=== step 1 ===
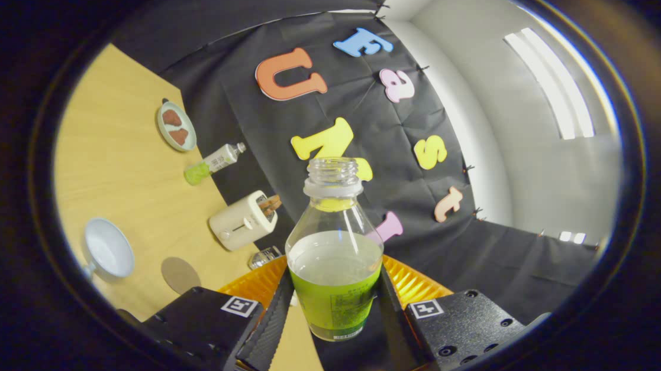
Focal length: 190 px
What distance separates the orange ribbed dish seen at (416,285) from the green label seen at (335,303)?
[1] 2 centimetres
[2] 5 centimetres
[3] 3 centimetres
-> 2
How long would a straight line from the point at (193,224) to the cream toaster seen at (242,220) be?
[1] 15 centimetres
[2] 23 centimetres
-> 1
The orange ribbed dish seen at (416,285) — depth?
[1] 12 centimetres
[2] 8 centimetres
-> 2
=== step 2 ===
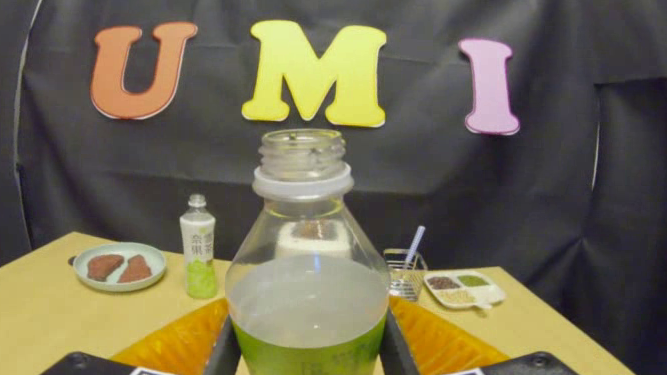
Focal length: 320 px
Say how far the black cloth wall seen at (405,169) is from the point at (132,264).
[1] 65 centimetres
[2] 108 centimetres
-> 1
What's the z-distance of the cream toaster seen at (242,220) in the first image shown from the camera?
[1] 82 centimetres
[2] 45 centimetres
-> 2
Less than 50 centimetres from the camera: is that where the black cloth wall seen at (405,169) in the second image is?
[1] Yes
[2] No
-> 2
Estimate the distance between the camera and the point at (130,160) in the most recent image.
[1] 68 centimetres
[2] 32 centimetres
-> 1
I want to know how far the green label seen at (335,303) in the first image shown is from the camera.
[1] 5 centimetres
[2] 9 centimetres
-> 2
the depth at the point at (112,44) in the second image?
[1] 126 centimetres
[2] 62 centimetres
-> 2
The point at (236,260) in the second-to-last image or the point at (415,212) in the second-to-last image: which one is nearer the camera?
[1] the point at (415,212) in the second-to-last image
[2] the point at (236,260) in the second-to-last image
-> 2
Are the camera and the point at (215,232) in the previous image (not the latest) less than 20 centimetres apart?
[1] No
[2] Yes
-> 1
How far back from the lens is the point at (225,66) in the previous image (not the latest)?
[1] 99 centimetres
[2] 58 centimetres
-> 2
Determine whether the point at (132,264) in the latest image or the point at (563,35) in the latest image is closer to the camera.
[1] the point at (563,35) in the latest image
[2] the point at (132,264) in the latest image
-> 2
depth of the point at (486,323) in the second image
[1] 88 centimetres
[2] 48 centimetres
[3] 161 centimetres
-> 2
